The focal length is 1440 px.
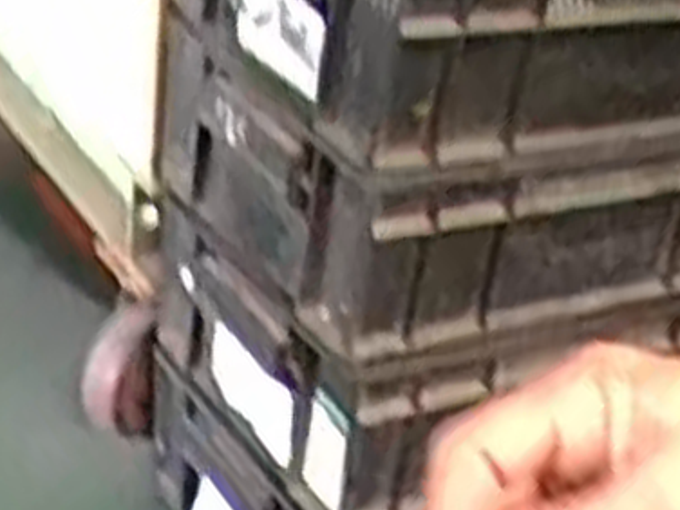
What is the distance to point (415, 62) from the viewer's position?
717mm

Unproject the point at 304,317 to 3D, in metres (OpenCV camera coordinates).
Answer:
(-0.020, 0.035, 0.817)

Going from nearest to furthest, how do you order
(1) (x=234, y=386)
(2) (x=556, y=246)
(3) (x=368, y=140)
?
(3) (x=368, y=140)
(2) (x=556, y=246)
(1) (x=234, y=386)

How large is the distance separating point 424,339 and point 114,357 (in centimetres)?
32.6

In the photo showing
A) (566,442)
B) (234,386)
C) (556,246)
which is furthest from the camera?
(234,386)

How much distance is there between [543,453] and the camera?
0.337m

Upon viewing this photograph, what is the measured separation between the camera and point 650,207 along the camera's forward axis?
2.831 feet

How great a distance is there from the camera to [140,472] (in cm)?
106.6

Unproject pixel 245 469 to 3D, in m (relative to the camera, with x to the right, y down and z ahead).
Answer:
(-0.059, 0.133, 0.909)

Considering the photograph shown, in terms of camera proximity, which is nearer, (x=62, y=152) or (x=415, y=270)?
(x=415, y=270)

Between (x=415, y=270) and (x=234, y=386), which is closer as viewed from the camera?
(x=415, y=270)

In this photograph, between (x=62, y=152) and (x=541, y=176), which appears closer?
(x=541, y=176)

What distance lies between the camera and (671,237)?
2.906 feet

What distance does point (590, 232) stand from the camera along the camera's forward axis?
0.825m

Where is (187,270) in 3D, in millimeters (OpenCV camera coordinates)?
(-100, 10, 951)

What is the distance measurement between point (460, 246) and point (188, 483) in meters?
0.337

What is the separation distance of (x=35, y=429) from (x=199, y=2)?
1.210 feet

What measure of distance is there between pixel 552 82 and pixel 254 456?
0.295 meters

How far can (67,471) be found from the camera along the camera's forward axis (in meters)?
1.046

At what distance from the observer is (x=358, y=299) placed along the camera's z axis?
2.570 feet

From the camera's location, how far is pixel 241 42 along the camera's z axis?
847 millimetres

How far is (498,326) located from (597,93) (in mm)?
148
